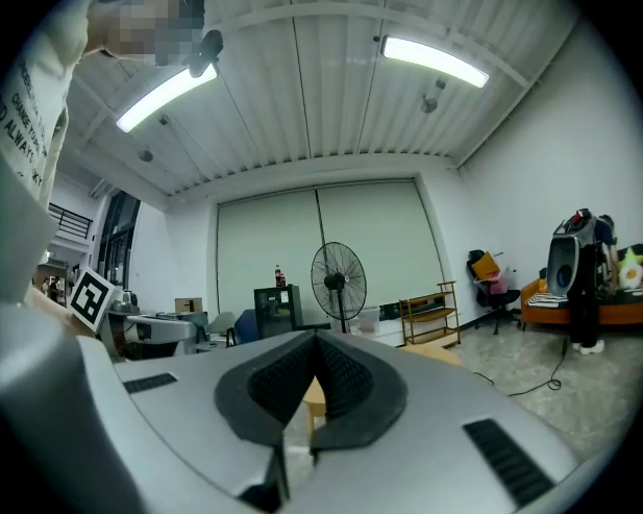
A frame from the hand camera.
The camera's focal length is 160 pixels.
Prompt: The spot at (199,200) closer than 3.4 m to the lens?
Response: Yes

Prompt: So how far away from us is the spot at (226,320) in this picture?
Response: 1.83 m

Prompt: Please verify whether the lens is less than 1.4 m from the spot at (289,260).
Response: No

